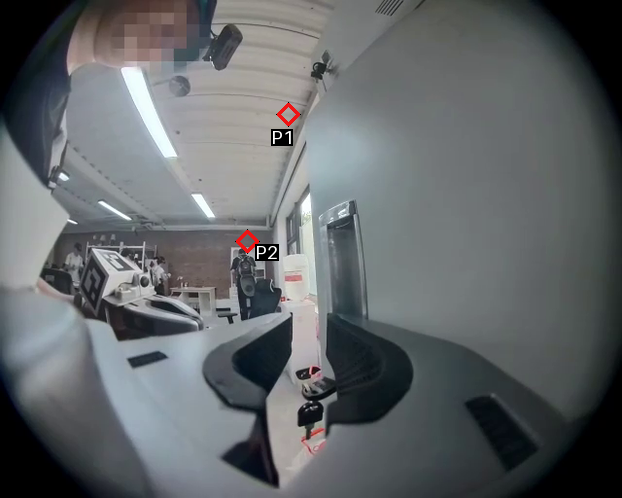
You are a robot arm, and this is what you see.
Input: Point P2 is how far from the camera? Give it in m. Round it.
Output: 4.3 metres or so.
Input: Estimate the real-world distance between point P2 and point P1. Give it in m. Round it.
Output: 3.7 metres
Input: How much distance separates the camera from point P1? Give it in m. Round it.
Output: Depth: 1.4 metres.
